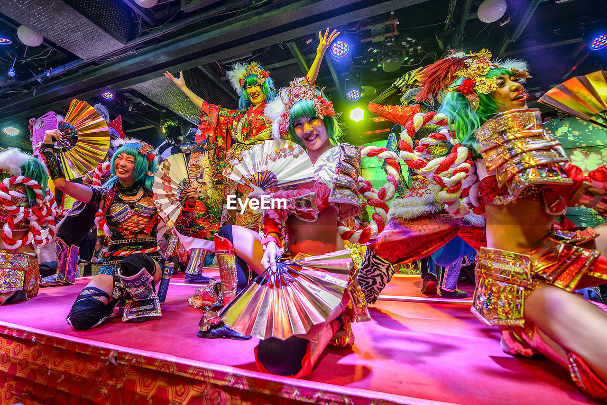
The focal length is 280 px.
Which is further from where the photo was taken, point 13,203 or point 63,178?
point 13,203

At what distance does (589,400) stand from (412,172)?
5.88ft

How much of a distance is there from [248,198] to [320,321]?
0.65m

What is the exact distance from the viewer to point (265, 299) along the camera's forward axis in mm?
1028

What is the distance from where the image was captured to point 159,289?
2.47 meters

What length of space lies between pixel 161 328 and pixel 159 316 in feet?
0.88

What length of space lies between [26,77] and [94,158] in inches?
166

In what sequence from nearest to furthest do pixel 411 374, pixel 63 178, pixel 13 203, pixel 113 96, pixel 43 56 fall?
1. pixel 411 374
2. pixel 63 178
3. pixel 13 203
4. pixel 43 56
5. pixel 113 96

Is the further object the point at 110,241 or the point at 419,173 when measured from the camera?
the point at 110,241

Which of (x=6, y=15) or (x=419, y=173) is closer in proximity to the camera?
(x=419, y=173)

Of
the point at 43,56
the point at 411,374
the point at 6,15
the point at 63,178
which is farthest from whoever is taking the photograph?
the point at 43,56

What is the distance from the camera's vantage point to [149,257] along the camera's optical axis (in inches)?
82.9

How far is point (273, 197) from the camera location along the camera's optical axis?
49.5 inches

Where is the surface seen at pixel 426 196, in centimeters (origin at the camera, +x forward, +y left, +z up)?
(186, -82, 4)

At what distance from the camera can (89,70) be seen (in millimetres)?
4129

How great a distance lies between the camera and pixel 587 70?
417 centimetres

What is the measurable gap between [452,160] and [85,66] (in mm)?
5388

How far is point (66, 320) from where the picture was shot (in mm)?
1899

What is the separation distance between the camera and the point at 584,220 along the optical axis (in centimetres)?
270

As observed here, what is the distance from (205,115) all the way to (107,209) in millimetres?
1280

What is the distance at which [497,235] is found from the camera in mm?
1288

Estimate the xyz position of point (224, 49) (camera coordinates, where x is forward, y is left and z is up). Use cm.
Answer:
(345, 98, 189)

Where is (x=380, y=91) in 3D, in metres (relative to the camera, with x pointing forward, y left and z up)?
(5.04, -1.39, 2.01)
